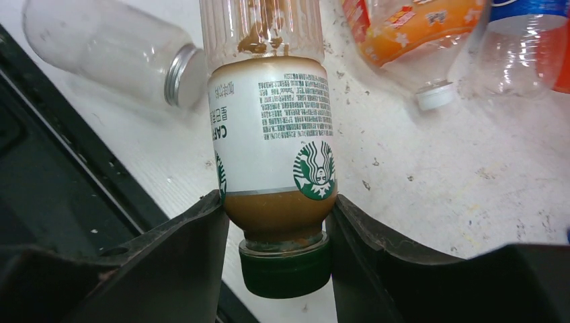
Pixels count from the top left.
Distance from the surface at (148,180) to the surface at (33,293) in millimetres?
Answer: Measured in 3D, the distance from the surface at (33,293) to the surface at (148,180) is 250 mm.
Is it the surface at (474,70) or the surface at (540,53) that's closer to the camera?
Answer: The surface at (474,70) and the surface at (540,53) differ in depth, and the closer of them is the surface at (540,53).
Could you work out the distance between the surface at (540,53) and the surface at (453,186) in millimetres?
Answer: The estimated distance from the surface at (453,186) to the surface at (540,53) is 133 mm.
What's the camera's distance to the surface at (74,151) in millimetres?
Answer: The z-distance from the camera to the surface at (74,151) is 269 mm.
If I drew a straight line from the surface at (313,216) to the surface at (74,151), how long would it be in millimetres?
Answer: The Euclidean distance from the surface at (313,216) to the surface at (74,151) measures 262 mm.
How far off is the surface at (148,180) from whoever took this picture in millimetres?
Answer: The surface at (148,180) is at a depth of 268 mm.
